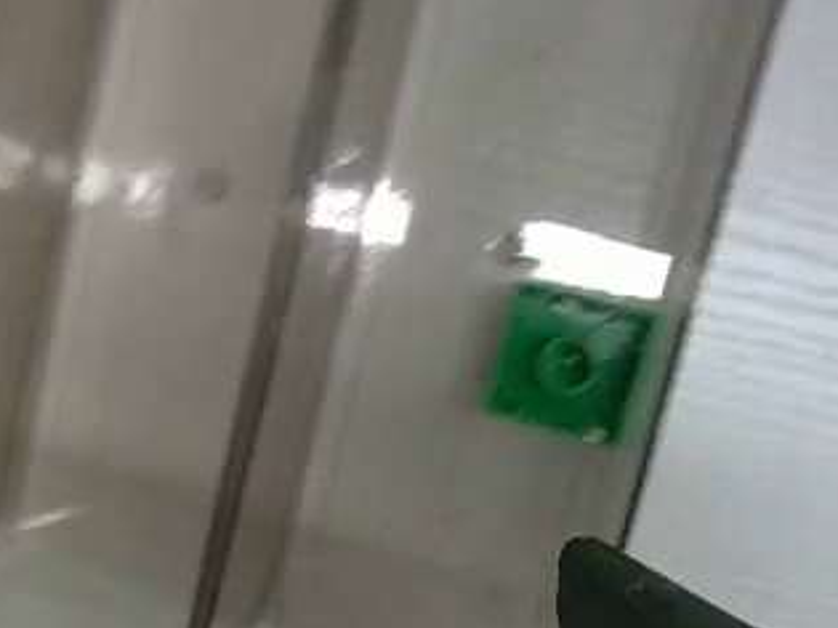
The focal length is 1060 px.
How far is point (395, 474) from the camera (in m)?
0.269
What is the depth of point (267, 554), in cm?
27.9
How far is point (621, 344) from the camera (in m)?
0.231
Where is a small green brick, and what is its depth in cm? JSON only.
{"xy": [570, 357], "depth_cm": 23.6}
